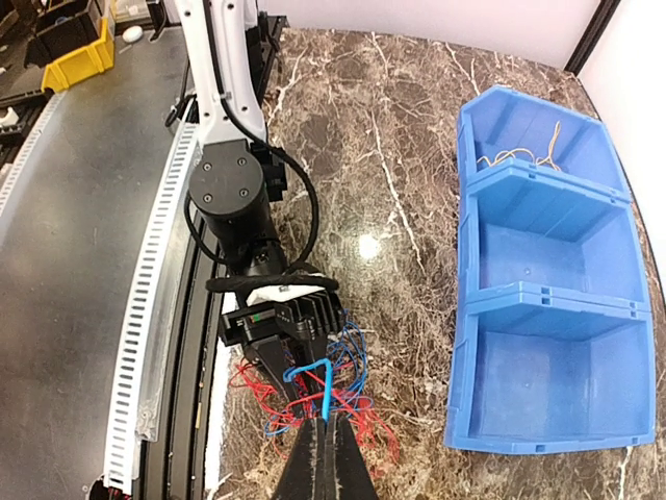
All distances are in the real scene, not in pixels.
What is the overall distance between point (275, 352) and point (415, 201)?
298mm

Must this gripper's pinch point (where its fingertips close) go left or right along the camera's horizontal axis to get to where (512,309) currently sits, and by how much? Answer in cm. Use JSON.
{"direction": "right", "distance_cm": 18.9}

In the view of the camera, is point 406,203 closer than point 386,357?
No

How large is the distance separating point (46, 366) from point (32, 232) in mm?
221

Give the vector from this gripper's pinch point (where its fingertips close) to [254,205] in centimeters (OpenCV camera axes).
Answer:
(-5.0, -8.4, 15.9)

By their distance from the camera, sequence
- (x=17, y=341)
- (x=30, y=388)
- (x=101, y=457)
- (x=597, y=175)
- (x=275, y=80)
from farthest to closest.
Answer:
(x=275, y=80)
(x=597, y=175)
(x=17, y=341)
(x=30, y=388)
(x=101, y=457)

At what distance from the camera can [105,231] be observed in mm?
442

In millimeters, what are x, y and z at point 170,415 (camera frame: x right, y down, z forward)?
(-175, 187, 353)

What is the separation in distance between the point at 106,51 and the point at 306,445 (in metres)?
0.803

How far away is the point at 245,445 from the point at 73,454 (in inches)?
8.99

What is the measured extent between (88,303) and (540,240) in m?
0.631

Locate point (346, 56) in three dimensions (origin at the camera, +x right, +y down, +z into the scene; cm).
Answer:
(4.3, -36.8, 60.9)

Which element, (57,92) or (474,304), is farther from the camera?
(57,92)

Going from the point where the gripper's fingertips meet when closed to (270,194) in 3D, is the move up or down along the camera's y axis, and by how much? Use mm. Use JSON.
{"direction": "up", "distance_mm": 110}

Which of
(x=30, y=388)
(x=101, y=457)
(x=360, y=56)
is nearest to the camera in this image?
(x=101, y=457)

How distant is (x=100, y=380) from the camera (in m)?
0.358

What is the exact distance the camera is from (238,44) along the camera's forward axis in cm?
25.3

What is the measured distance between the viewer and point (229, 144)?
0.261 metres

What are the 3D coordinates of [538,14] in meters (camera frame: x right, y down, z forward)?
(0.490, -0.537, 0.585)

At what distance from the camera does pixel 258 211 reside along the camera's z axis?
0.871 feet

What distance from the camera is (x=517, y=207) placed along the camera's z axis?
1.353 ft

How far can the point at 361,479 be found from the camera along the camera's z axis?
6.3 centimetres

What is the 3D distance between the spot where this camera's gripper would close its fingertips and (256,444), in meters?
0.303

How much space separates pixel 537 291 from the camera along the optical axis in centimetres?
30.3

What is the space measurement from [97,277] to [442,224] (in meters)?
0.471

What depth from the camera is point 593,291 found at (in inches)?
15.87

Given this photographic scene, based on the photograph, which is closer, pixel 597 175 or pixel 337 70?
pixel 597 175
